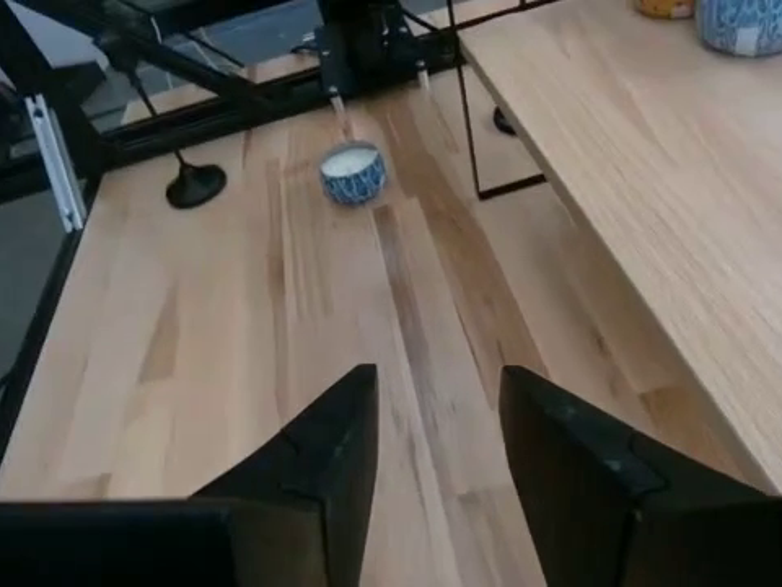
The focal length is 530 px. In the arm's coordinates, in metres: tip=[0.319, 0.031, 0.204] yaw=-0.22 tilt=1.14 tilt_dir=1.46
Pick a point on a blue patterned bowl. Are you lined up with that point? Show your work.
Blue patterned bowl: pixel (748, 26)
Going straight down, the gripper lands: below the image
Error right in the image ≈ 0.160 m
Error up in the image ≈ 0.218 m
Image right, in the arm's axes = (cos(yaw), sin(yaw)) = (cos(-0.22), sin(-0.22)) = (0.976, -0.218)
Image up, in the arm's axes = (-sin(yaw), cos(yaw)) = (0.218, 0.976)
Move = error right * image right + error up * image up = 0.160 * (0.976, -0.218) + 0.218 * (0.218, 0.976) = (0.204, 0.178) m
Goal = tip + move = (0.319, 0.031) + (0.204, 0.178) = (0.523, 0.209) m
Distance to move = sqrt(0.204^2 + 0.178^2) = 0.271 m
Lined up (within 0.02 m)? 0.271 >= 0.02, so no
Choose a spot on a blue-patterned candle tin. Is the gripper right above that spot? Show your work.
Blue-patterned candle tin: pixel (352, 178)
Going straight down, the gripper lands: below the image
Error right in the image ≈ -0.095 m
Error up in the image ≈ 0.351 m
Image right, in the arm's axes = (cos(yaw), sin(yaw)) = (cos(-0.22), sin(-0.22)) = (0.976, -0.218)
Image up, in the arm's axes = (-sin(yaw), cos(yaw)) = (0.218, 0.976)
Move = error right * image right + error up * image up = -0.095 * (0.976, -0.218) + 0.351 * (0.218, 0.976) = (-0.016, 0.363) m
Goal = tip + move = (0.319, 0.031) + (-0.016, 0.363) = (0.303, 0.394) m
Distance to move = sqrt((-0.016)^2 + 0.363^2) = 0.363 m
Lined up (within 0.02 m)? 0.363 >= 0.02, so no
